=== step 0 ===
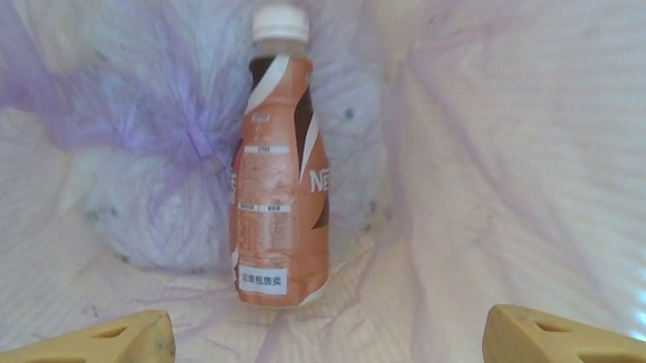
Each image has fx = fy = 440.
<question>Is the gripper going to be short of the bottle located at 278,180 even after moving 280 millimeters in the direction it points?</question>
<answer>No.</answer>
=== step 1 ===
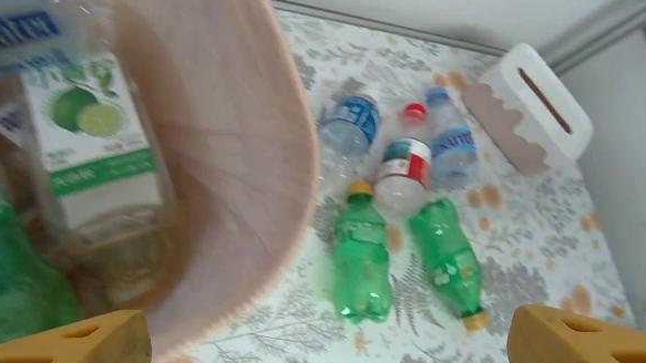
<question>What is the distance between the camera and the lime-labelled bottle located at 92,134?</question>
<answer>Around 244 millimeters.</answer>
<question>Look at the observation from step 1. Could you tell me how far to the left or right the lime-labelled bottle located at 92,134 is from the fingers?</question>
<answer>132 millimeters to the left.</answer>
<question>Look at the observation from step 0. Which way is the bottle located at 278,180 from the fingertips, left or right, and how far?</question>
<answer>25 millimeters to the left.</answer>
